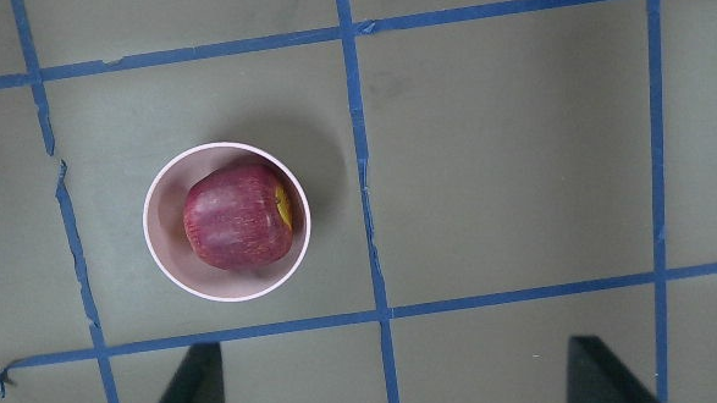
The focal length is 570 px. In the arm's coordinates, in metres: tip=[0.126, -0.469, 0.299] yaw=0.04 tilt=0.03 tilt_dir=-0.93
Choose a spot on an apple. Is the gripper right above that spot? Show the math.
Apple: pixel (237, 208)
Where the gripper would land: (360, 171)
Error right in the picture ≈ -0.087 m
Error up in the picture ≈ -0.012 m
Picture right, in the arm's axes = (cos(yaw), sin(yaw)) = (cos(0.04), sin(0.04)) = (0.999, 0.040)
Picture up, in the arm's axes = (-sin(yaw), cos(yaw)) = (-0.040, 0.999)
Move = error right · picture right + error up · picture up = -0.087 · (0.999, 0.040) + (-0.012) · (-0.040, 0.999) = (-0.086, -0.015) m
Goal = tip + move = (0.126, -0.469) + (-0.086, -0.015) = (0.040, -0.484) m
Length of the move = √((-0.086)² + (-0.015)²) = 0.087 m
Lined up (within 0.02 m)? 0.087 ≥ 0.02, so no
